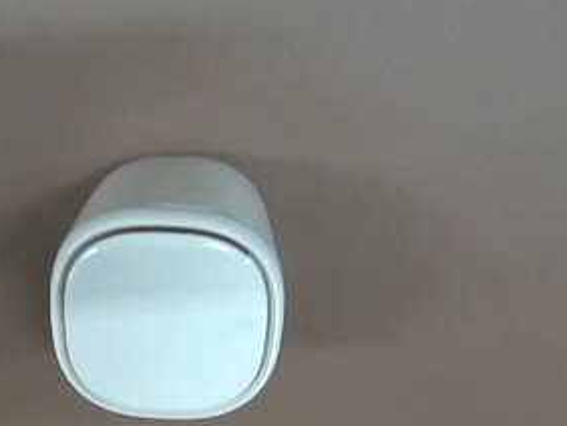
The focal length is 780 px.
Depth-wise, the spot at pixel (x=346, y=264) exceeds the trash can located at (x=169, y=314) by 6 in.
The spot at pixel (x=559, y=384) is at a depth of 25 in.
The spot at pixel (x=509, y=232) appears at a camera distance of 23 in.
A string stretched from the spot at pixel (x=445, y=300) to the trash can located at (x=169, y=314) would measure 10 in.
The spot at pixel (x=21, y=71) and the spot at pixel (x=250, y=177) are 7 in apart.
